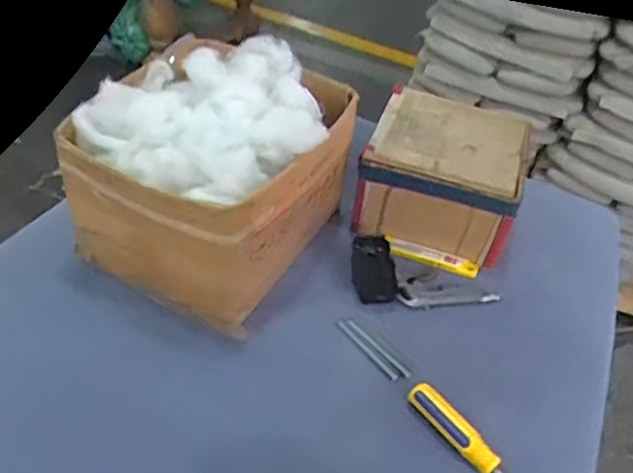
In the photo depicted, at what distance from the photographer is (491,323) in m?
0.810

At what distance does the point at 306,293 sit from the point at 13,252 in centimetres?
39.7

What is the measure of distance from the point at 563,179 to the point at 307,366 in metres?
1.315

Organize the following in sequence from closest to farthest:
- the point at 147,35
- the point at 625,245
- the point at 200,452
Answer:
the point at 200,452 < the point at 625,245 < the point at 147,35

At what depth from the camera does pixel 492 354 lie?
759 mm

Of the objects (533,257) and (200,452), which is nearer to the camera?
(200,452)

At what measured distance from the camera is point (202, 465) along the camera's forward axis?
2.017 feet

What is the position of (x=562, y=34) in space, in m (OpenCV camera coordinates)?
(0.523, -0.430, 1.327)

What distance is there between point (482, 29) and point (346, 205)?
93.0cm

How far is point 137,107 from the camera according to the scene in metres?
0.694

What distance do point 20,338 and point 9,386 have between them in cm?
6.5

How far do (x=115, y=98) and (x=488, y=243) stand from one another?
1.658 feet

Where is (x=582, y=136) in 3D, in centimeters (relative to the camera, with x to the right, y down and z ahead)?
(71.0, -26.9, 166.9)

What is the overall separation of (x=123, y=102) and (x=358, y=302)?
373 mm

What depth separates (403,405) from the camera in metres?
0.693

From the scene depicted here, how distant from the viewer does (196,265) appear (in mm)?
691

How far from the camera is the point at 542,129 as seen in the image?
64.74 inches

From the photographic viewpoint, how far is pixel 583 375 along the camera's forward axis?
0.816m

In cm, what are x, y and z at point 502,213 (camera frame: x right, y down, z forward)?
(24.2, -3.0, 81.4)

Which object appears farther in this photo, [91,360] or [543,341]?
[543,341]

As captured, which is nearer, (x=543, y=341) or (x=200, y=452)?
(x=200, y=452)

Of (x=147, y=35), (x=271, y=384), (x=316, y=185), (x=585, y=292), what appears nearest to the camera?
(x=271, y=384)

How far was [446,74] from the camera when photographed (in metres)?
1.692
